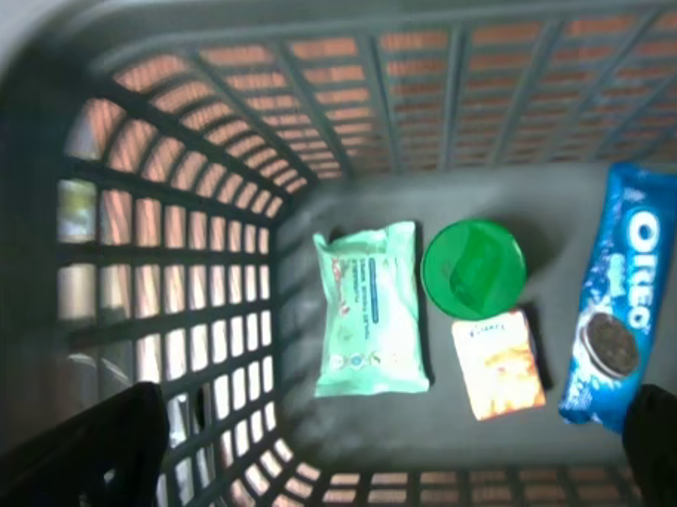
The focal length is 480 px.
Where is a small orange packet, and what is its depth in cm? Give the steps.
Pixel: (496, 362)
Endpoints: (462, 372), (533, 356)
Span in the image = √((533 - 462)² + (372 - 356)²) = 73 px
Physical span ≈ 5.3 cm
Distance from the camera = focal length · physical span / span in the image = 480 · 5.3 / 73 = 34.8 cm
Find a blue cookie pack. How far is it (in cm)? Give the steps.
Pixel: (625, 291)
Endpoints: (595, 421), (651, 170)
Span in the image = √((651 - 595)² + (421 - 170)²) = 257 px
Physical span ≈ 19.5 cm
Distance from the camera = focal length · physical span / span in the image = 480 · 19.5 / 257 = 36.4 cm
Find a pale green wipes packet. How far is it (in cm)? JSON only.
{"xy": [370, 310], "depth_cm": 36.8}
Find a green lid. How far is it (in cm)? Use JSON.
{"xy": [474, 267], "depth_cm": 30.8}
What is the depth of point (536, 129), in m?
0.299
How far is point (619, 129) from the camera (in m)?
0.302
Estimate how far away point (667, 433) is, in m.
0.081
